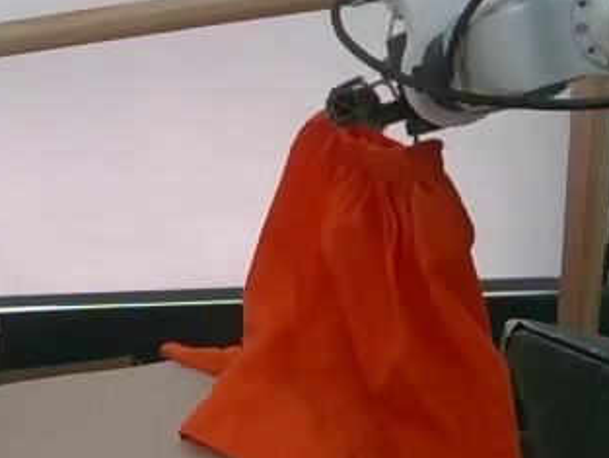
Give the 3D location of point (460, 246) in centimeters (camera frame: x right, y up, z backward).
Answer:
(11.5, -1.4, -60.6)

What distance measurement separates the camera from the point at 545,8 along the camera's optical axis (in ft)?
1.381

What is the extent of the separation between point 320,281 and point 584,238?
0.235 metres

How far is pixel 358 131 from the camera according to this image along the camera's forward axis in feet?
2.026

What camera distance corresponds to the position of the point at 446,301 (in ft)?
1.946

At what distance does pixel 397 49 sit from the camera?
481 mm

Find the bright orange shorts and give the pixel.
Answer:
[366,345]

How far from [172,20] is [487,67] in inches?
11.53

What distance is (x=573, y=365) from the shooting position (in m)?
0.095

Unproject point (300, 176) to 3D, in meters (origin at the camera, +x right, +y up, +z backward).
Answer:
(-0.005, 0.043, -0.649)

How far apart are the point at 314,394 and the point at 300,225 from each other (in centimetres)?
14.0

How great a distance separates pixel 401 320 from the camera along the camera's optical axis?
0.596 metres

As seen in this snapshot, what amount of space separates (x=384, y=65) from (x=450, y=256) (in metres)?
0.175

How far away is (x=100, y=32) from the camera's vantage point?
2.171 feet

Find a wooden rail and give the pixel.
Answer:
(144, 24)

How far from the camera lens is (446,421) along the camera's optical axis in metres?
0.584
